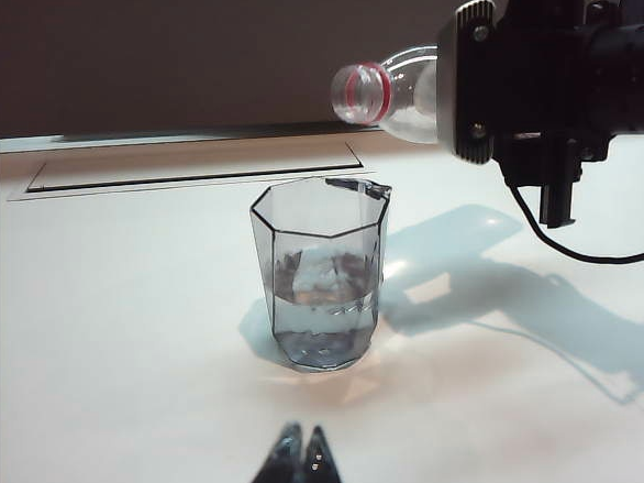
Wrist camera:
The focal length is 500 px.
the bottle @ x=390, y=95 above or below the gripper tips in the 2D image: Above.
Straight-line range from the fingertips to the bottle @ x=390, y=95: 23.8 centimetres.
